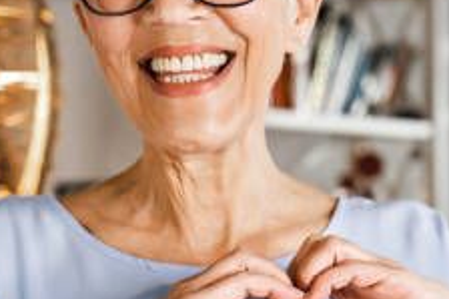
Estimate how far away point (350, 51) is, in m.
2.402
